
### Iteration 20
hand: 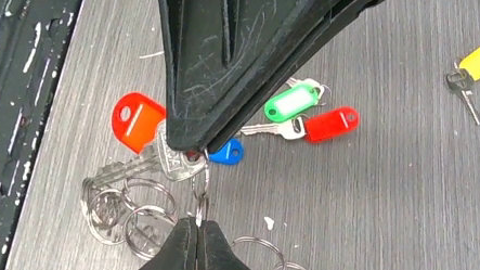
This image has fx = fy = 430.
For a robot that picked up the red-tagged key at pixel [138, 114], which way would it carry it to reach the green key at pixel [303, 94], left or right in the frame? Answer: right
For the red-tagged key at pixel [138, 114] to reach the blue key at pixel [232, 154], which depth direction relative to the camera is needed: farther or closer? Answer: farther

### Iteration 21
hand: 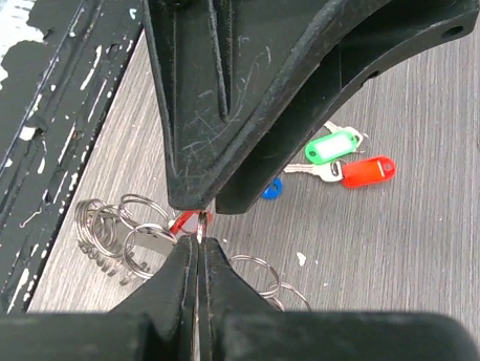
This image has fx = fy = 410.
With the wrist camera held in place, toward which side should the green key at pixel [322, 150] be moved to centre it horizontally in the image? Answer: left
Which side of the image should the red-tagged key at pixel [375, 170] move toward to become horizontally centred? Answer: left
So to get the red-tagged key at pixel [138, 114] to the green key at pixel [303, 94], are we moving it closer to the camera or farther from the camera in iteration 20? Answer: farther
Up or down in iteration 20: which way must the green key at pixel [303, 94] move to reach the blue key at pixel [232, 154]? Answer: down
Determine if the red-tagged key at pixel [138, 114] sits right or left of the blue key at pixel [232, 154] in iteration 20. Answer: left
